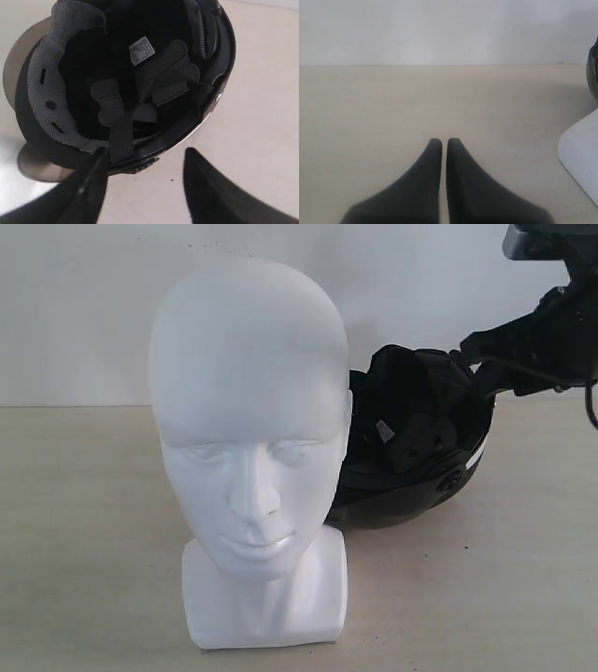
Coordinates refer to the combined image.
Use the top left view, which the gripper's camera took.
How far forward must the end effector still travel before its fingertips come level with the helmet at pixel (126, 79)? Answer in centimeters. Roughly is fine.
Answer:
About 24 centimeters.
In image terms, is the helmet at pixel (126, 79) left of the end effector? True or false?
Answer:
True.
